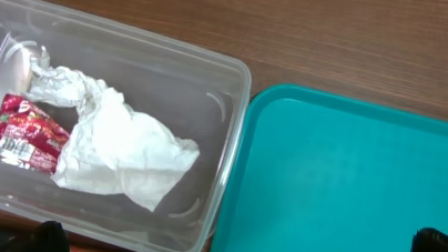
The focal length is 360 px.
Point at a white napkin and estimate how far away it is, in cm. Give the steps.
Location: (124, 157)
Endpoints: (61, 187), (122, 96)
Apparent size = √((122 - 61)² + (187 - 96)²) = 110 px
Actual size ≈ 10.8 cm
Depth = focal length · actual size / apparent size = 360 · 10.8 / 110 = 35.3 cm
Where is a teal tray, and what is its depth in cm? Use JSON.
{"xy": [358, 172], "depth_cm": 41.3}
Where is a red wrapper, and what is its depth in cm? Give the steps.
Location: (31, 137)
Endpoints: (18, 166), (39, 109)
Apparent size = √((39 - 18)² + (166 - 109)²) = 61 px
Actual size ≈ 6.7 cm
Depth = focal length · actual size / apparent size = 360 · 6.7 / 61 = 39.5 cm
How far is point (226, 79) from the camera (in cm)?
38.2
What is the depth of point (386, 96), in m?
0.432
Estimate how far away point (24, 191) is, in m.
0.403
